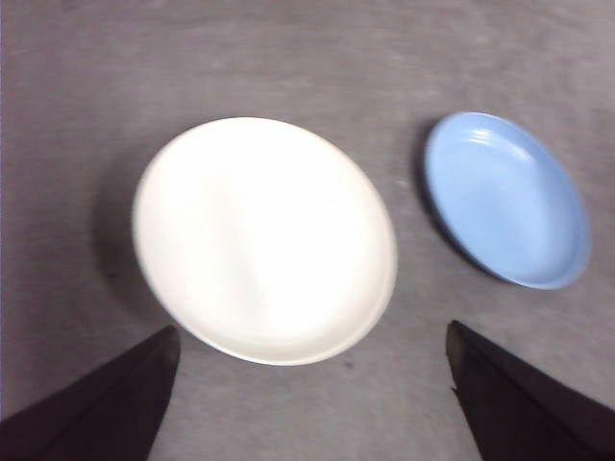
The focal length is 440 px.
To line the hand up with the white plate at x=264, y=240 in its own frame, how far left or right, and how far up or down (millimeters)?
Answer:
42 millimeters left / 61 millimeters down.
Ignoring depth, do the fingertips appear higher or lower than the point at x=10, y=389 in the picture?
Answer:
Higher.
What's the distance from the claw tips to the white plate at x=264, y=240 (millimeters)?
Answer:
238 millimeters.
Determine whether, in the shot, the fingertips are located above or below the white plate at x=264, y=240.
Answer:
Below.
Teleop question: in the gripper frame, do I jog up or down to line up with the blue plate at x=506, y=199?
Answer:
Down.
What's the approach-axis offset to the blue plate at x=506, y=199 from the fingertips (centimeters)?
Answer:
35.8 centimeters.
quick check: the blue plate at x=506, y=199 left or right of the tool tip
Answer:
Right.
